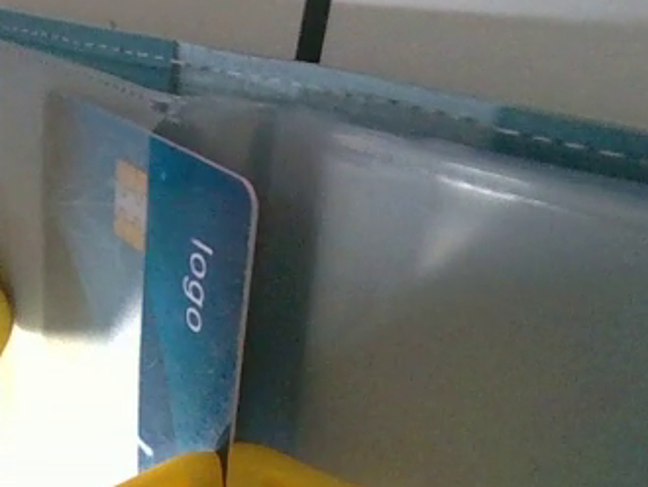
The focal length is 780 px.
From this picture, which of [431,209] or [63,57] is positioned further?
[63,57]

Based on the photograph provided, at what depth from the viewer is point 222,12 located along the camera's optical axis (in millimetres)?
110

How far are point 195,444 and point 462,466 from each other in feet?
0.119

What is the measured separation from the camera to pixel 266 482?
83 millimetres

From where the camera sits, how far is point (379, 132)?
0.325 feet

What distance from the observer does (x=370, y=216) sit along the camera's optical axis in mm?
98

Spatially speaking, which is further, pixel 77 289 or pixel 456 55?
pixel 77 289

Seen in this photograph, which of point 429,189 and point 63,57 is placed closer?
point 429,189

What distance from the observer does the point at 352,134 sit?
0.099 metres

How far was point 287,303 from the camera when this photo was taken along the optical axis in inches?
4.23

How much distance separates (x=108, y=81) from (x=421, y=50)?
4.7 cm

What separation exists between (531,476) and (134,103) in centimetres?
7.2

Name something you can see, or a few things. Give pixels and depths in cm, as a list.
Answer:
- blue credit card [189,301]: 10.6 cm

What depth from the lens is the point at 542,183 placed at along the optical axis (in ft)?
0.298

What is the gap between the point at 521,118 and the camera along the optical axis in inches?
3.64

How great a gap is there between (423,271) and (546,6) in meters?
0.033

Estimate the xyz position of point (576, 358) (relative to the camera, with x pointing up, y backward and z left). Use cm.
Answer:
(-1.2, -9.0, -2.7)

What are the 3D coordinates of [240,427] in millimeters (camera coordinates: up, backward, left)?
(-27, -117, 13)
